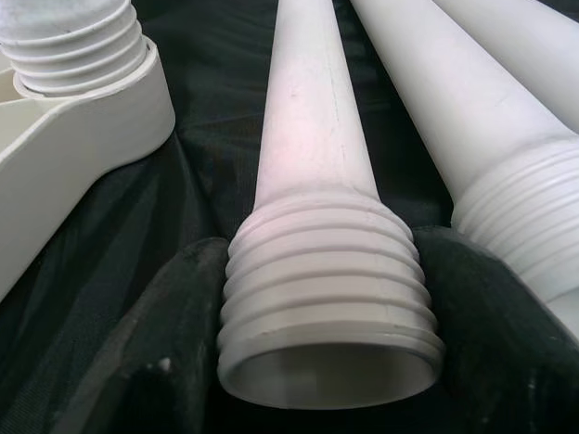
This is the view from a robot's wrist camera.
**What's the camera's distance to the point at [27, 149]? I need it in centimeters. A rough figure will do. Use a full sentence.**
In this image, the depth of the point at [27, 149] is roughly 12 centimeters.

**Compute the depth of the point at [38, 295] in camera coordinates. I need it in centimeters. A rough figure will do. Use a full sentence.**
The distance from the camera to the point at [38, 295] is 12 centimeters.

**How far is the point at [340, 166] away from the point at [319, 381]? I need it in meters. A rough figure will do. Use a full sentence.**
A straight line from the point at [340, 166] to the point at [319, 381] would be 0.05 meters long.

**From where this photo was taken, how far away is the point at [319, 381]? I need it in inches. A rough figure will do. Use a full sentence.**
The point at [319, 381] has a depth from the camera of 3 inches.

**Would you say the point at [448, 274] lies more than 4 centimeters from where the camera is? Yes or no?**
yes

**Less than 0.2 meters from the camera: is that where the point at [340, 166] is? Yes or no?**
yes

